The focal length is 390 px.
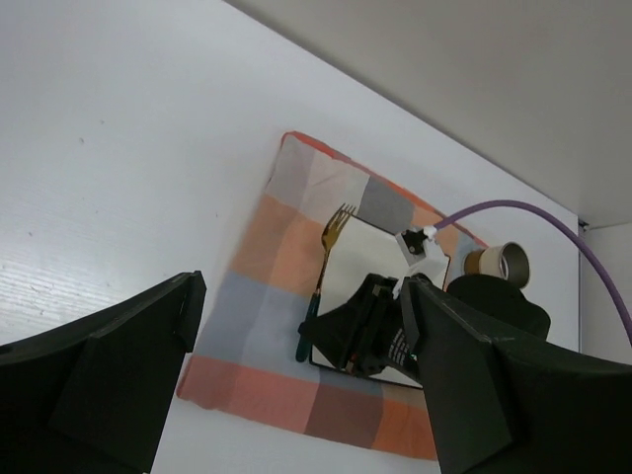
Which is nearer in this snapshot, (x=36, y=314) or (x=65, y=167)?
(x=36, y=314)

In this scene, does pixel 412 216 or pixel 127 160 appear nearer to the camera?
pixel 127 160

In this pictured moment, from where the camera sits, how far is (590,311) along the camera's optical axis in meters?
0.863

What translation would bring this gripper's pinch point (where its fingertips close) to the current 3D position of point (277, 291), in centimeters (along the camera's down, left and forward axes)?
(4.8, 4.2, 33.7)

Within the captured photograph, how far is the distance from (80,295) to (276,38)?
44.4 cm

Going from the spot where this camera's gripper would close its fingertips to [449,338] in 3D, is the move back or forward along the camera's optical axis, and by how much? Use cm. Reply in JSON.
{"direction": "back", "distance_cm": 4.5}

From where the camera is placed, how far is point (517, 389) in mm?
69

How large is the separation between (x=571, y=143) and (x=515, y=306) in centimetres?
53.3

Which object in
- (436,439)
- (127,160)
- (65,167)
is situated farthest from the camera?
(127,160)

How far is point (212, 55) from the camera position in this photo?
52.5 cm

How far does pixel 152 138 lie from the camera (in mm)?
466

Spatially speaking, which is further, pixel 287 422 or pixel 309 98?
pixel 309 98

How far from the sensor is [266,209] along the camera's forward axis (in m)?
0.478

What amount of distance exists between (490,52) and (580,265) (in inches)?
23.36

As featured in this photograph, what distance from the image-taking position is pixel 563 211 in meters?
0.856

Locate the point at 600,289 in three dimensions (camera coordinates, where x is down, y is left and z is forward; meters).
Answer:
(0.111, -0.640, 0.861)

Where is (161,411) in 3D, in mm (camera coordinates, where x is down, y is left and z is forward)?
(53, 48, 119)

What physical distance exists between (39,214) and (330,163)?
349 millimetres

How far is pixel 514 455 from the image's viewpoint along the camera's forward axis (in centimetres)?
7.3

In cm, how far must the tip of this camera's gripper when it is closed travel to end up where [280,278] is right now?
34.4

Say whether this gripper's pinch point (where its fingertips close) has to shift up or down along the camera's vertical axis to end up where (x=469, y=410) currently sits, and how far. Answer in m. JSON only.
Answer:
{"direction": "down", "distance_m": 0.023}

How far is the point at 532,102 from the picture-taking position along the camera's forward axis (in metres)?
0.592

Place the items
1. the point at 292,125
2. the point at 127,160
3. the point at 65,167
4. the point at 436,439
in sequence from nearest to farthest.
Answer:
the point at 436,439 → the point at 65,167 → the point at 127,160 → the point at 292,125

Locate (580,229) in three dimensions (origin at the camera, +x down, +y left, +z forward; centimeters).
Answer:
(-2.6, -62.1, 90.3)

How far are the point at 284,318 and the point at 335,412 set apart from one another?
13.6cm

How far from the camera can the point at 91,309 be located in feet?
1.322

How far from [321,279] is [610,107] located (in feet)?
1.619
